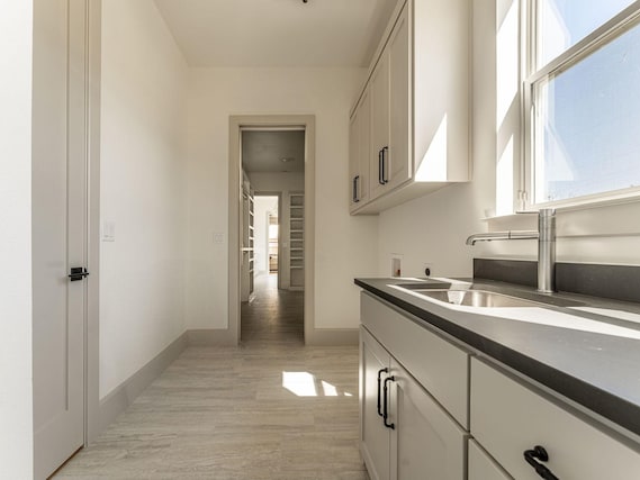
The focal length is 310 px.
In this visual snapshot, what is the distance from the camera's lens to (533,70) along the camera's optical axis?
53.5 inches

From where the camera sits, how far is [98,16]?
1.63 meters

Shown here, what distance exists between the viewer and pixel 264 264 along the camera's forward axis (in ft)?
33.8

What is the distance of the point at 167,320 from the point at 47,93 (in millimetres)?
1853

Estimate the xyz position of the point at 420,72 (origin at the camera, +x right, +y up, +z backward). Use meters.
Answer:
(0.48, 0.81, -1.54)

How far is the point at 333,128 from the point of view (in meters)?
3.22

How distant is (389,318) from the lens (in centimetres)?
107

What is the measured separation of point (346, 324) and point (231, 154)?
2.10 meters

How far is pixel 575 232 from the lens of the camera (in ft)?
3.63

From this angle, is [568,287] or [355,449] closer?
[568,287]

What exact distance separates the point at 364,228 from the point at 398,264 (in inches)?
28.8

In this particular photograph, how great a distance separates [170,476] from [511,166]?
6.64ft

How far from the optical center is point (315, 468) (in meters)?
1.44

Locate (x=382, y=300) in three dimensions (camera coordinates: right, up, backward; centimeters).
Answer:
(23, -23, -117)

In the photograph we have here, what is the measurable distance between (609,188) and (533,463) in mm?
1010

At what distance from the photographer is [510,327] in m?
0.62

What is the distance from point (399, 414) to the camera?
979mm

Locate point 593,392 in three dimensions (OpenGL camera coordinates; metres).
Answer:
(0.30, -0.17, -0.36)

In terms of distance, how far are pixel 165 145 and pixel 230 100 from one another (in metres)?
0.93

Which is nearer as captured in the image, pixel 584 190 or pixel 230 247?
pixel 584 190

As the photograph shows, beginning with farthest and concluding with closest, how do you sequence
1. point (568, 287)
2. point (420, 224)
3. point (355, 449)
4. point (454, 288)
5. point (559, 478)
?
point (420, 224), point (355, 449), point (454, 288), point (568, 287), point (559, 478)

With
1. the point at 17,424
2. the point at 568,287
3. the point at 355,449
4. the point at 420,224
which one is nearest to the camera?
the point at 17,424

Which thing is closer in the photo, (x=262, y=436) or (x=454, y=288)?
(x=454, y=288)
